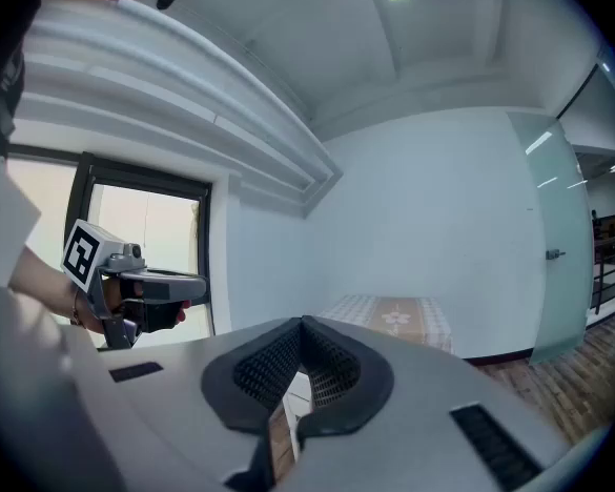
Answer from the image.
* **camera range to the table at column 390, row 318:** 2.9 ft
* **camera range to point column 403, row 286:** 4.3 ft
* **point column 271, row 294 farther than point column 209, row 289 by:** 0.8 ft
* **farther target (point column 329, row 189, point column 446, row 226):** point column 329, row 189
* **sensor-to-point column 289, row 252 distance:** 5.2 ft
